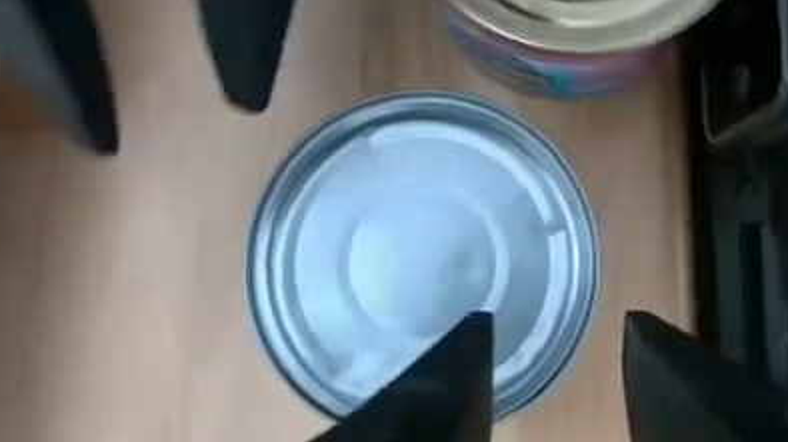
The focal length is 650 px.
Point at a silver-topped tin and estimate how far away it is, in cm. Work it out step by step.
Position in the image: (423, 255)
Opposite edges: (249, 253), (597, 257)
Size in the image = √((597 − 249)² + (257 − 253)²) = 348 px
True size ≈ 7.7 cm
Distance from the camera = focal length × true size ÷ size in the image = 650 × 7.7 ÷ 348 = 14.4 cm
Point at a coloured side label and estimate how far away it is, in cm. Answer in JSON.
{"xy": [569, 75], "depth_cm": 16.6}
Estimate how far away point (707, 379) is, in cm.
7.8
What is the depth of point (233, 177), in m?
0.186
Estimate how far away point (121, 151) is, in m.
0.187
